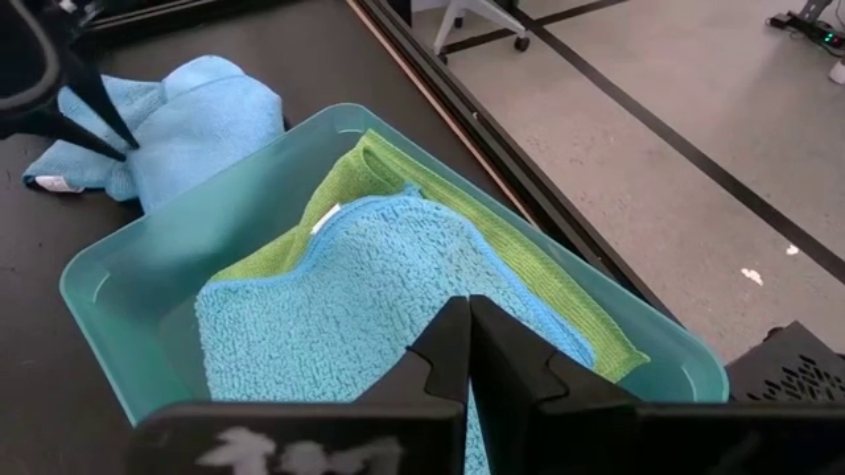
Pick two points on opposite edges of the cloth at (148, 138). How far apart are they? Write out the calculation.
Actual span ≈ 19.5 cm
Edges: (32, 163), (280, 112)
Span in pixels = sqrt((280 - 32)^2 + (163 - 112)^2) = 253 px
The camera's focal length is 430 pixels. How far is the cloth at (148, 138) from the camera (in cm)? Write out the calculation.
Distance = focal length * actual span / span in pixels = 430 * 19.5 / 253 = 33.1 cm
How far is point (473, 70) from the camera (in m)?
1.82
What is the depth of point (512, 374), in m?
0.07
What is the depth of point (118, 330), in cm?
22.1
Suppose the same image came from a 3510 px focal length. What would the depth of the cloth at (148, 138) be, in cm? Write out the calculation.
Distance = focal length * actual span / span in pixels = 3510 * 19.5 / 253 = 270.5 cm
